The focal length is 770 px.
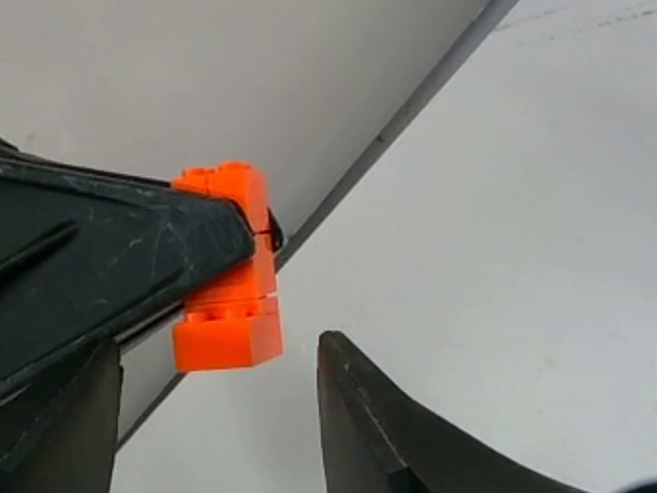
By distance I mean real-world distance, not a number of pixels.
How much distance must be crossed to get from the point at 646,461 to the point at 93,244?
306mm

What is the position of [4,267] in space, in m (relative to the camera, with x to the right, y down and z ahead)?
(-0.065, 0.004, 0.148)

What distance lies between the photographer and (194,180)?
6.03 inches

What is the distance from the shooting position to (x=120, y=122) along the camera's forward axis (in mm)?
603

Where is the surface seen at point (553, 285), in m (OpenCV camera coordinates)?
(0.127, 0.022, 0.450)

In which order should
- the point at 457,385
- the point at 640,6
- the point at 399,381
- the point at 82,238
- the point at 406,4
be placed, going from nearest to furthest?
1. the point at 82,238
2. the point at 457,385
3. the point at 399,381
4. the point at 640,6
5. the point at 406,4

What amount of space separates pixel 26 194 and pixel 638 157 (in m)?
0.392

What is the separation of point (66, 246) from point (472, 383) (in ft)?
1.107

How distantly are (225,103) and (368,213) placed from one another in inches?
6.24

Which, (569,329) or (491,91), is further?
(491,91)

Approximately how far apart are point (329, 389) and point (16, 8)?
494 mm

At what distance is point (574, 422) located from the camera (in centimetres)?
39.8

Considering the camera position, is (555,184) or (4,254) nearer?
(4,254)

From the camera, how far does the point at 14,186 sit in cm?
15.1

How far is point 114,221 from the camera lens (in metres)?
0.148

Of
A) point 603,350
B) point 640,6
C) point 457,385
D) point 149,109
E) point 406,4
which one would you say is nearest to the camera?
point 603,350

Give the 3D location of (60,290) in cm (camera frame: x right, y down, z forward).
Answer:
(-5.4, 0.9, 15.0)

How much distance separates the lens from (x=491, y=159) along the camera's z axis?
0.537 meters

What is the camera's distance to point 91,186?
14.8 cm

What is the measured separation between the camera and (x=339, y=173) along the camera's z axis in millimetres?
728

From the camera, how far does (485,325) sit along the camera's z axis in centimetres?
46.5

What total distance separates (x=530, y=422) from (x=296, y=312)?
0.220 m

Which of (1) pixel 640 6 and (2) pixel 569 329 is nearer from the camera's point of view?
(2) pixel 569 329
